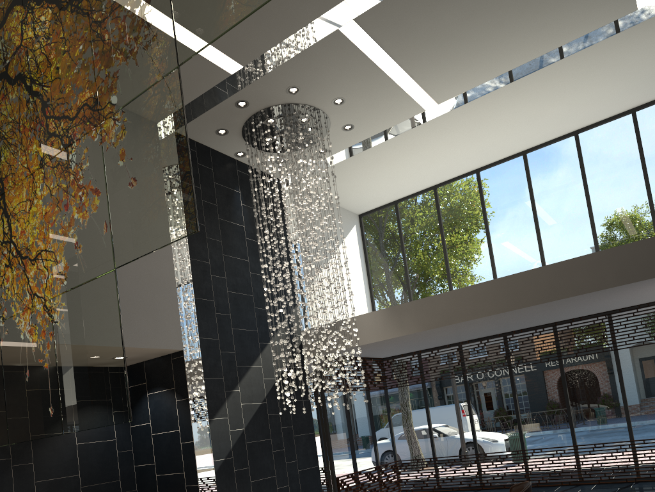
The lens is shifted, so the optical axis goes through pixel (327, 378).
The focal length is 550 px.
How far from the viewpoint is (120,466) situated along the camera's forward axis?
7.68 m

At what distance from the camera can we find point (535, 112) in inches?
338

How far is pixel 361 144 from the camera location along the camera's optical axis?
884 centimetres

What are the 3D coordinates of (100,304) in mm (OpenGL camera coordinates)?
(-861, 280, -2089)

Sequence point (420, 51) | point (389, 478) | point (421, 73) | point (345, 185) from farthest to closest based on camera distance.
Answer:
1. point (389, 478)
2. point (345, 185)
3. point (421, 73)
4. point (420, 51)

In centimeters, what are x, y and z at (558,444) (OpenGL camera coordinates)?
(401, -115, -957)

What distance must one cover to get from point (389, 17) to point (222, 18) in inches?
212

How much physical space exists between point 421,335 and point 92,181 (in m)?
7.20

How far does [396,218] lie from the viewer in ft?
37.2

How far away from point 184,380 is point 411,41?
5004 mm

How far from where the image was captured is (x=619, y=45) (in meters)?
7.19

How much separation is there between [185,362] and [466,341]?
5.53 m

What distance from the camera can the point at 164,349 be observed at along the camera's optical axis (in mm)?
7025

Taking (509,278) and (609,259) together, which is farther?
(509,278)

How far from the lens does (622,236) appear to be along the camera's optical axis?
899 centimetres

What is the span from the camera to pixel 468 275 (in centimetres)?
1046

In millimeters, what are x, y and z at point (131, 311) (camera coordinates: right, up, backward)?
(-2375, 811, -6681)

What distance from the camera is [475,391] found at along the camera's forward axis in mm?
10402

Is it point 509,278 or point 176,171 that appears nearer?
point 176,171

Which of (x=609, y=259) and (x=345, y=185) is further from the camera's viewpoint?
(x=345, y=185)

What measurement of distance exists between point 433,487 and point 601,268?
543 centimetres

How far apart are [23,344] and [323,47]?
566 centimetres

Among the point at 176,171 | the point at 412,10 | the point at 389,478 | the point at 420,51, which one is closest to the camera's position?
the point at 176,171
